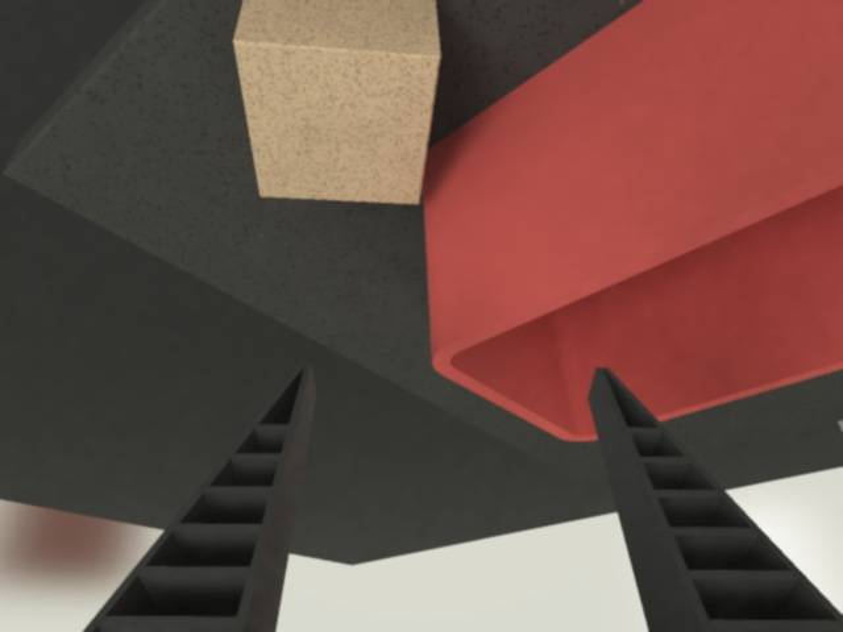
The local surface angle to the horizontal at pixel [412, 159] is 0°.
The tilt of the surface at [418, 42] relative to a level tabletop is 90°.
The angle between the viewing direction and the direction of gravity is 57°.
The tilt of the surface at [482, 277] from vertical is 0°.
